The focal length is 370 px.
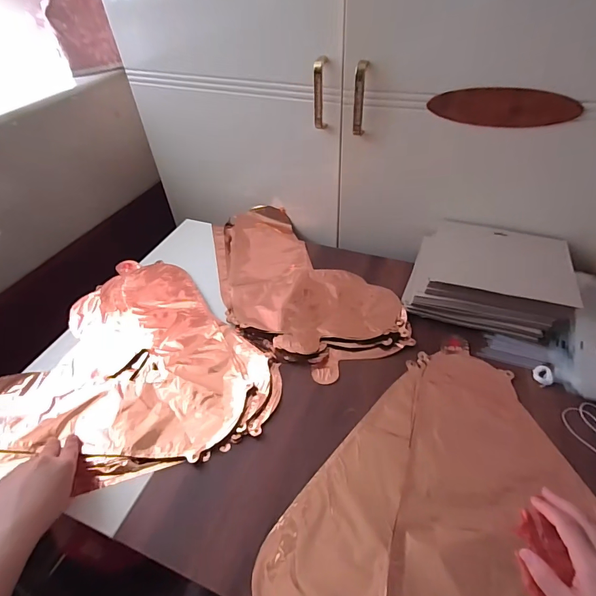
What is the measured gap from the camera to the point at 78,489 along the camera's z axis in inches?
17.10

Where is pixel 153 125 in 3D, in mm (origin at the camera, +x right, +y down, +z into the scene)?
(-327, -384, 861)

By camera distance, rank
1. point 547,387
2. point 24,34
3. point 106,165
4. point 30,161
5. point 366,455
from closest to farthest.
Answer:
point 366,455
point 547,387
point 30,161
point 106,165
point 24,34

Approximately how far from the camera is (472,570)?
0.361m

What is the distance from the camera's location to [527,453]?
439 mm

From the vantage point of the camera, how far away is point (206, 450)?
45.5 cm

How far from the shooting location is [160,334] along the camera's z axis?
60.1 cm

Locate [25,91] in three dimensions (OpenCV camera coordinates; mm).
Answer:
(-965, -724, 1357)

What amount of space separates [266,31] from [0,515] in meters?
1.842

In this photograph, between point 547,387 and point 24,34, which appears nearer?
point 547,387

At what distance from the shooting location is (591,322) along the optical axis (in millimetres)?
536

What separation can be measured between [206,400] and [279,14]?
1.670m

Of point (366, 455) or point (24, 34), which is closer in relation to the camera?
point (366, 455)

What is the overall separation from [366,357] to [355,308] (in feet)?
0.331

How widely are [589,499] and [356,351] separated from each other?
315 mm

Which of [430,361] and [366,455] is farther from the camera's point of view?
[430,361]

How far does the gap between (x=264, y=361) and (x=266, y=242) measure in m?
0.308

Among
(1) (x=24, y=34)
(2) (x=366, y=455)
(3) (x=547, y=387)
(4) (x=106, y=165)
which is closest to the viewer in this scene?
(2) (x=366, y=455)

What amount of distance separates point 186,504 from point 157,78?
0.816m

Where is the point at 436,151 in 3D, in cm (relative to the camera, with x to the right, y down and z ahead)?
(21.9, -22.7, 60.2)

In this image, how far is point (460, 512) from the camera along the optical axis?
1.300ft

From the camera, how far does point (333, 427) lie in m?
0.474

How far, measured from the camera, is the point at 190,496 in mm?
424
